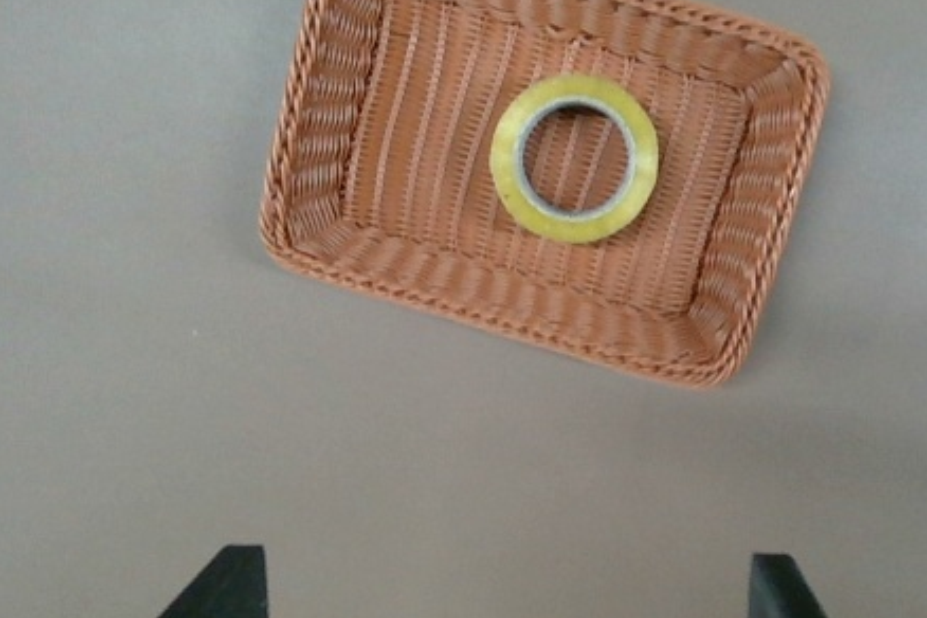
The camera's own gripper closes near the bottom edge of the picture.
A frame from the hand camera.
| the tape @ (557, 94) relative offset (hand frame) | Right by 0.7 cm, up by 15.7 cm and forward by 39.6 cm. |
